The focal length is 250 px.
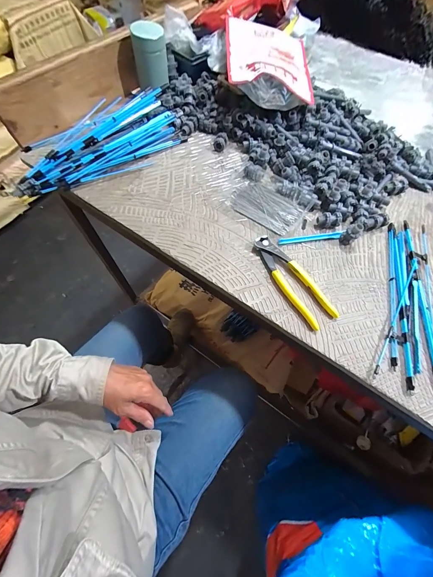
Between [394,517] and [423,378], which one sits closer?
[423,378]

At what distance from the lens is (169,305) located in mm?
1011

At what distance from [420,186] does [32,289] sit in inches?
57.62

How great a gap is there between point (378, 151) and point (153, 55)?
18.77 inches

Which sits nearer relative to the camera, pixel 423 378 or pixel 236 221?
pixel 423 378

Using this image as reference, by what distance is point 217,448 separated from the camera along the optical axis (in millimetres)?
445

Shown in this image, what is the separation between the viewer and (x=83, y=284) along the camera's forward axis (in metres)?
1.22

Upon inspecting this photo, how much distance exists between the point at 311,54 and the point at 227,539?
145.4 centimetres

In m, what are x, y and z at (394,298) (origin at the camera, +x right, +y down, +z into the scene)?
(0.267, 0.018, 0.366)

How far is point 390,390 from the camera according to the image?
0.30 meters

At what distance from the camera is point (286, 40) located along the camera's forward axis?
22.50 inches

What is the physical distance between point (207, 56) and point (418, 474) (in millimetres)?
1209

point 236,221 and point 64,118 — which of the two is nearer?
point 236,221

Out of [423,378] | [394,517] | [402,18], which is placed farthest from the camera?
[402,18]

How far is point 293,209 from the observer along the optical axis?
0.45 m

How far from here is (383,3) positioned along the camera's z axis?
689mm

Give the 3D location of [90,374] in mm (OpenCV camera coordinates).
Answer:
(-169, 118, 341)

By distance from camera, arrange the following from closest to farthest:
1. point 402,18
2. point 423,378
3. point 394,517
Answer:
point 423,378 < point 394,517 < point 402,18

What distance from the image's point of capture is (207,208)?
454 millimetres

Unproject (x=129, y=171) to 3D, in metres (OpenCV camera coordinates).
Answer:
(-0.158, -0.212, 0.490)

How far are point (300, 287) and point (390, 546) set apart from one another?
0.42 metres

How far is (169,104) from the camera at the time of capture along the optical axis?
0.56 metres

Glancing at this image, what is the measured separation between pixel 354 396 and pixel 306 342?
0.60 meters
